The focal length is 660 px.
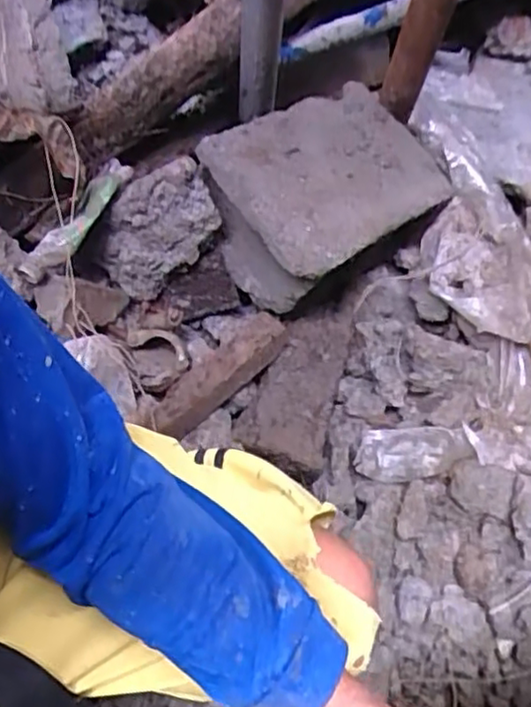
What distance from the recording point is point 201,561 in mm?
413

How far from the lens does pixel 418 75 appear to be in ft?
2.506

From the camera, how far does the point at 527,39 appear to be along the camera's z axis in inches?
39.02

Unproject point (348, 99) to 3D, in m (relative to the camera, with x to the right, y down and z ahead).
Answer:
(0.105, -0.323, 0.839)

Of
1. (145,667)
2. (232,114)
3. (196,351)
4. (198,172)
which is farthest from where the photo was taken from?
(232,114)

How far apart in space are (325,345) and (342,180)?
0.202m

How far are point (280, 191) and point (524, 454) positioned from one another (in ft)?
1.414

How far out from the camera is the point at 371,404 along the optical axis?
2.720ft

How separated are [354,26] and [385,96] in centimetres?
13.4

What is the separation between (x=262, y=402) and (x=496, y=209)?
418 mm

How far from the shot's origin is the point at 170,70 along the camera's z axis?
0.807 metres

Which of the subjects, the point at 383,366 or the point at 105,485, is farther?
the point at 383,366

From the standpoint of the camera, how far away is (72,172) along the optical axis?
72.3cm

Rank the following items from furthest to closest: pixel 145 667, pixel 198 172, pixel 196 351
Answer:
1. pixel 196 351
2. pixel 198 172
3. pixel 145 667

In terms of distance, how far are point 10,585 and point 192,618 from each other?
13.1 centimetres

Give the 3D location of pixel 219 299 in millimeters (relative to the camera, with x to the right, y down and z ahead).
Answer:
(-58, -68, 822)

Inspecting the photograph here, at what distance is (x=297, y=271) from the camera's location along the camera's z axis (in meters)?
0.703

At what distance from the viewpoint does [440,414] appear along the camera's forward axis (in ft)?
2.679

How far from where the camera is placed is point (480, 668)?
0.765 meters

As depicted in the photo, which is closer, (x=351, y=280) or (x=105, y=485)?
(x=105, y=485)

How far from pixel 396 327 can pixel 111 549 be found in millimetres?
568

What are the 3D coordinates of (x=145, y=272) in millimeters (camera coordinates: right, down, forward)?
(-149, -100, 808)

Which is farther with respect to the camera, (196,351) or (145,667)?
(196,351)
